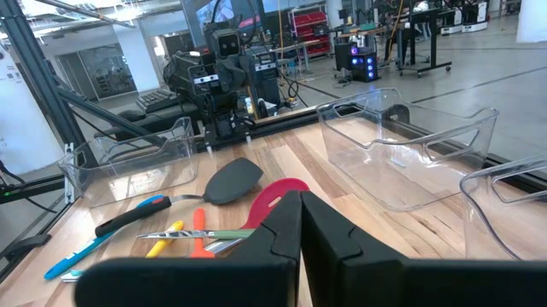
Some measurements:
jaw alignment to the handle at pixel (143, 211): 8.9 inches left; 7.6 inches down.
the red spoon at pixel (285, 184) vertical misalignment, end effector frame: 5.0 inches down.
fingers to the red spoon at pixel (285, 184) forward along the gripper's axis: 10.5 inches.
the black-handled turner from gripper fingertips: 16.1 inches.
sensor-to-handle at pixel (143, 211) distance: 17.8 inches.
